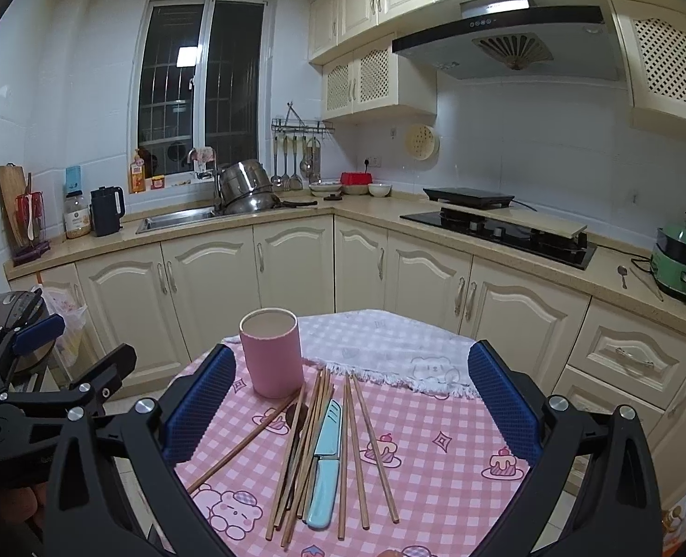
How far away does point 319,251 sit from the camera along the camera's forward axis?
4.899 feet

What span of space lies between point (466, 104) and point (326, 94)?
975 mm

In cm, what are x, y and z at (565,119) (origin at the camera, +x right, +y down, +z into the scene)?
(97.8, -68.9, 82.6)

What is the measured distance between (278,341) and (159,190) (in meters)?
1.589

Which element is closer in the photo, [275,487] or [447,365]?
[275,487]

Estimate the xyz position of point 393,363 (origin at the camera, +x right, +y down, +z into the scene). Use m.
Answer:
(0.082, 0.141, 0.454)

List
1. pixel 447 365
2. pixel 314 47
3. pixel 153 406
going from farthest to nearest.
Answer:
pixel 314 47 > pixel 447 365 > pixel 153 406

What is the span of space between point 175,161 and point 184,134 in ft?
0.598

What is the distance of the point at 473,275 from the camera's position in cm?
86.3

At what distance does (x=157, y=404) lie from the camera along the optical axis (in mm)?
69

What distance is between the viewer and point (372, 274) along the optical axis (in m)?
1.316

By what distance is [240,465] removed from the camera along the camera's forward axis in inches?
10.78

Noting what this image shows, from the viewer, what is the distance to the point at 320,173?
1962 mm

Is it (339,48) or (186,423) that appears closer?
(186,423)

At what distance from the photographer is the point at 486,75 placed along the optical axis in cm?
104.3

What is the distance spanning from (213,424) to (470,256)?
833 mm

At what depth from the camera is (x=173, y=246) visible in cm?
105.9

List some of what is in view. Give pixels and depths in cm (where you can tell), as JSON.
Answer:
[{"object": "dark window", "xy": [202, 80]}, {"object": "sink", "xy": [176, 219]}, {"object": "range hood", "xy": [504, 38], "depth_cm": 64.7}, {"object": "wall rack", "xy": [300, 129], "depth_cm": 174.7}, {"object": "gas hob", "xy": [499, 233], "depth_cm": 84.7}]
